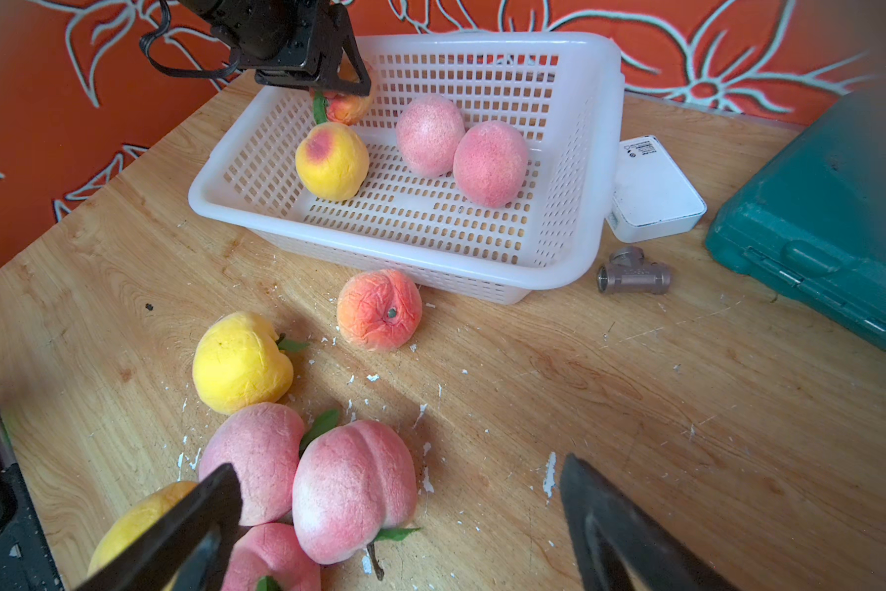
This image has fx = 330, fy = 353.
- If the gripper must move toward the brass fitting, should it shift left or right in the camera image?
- Right
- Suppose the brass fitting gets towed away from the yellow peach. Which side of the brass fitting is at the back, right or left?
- Left
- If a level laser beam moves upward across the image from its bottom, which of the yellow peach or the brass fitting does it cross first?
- The brass fitting
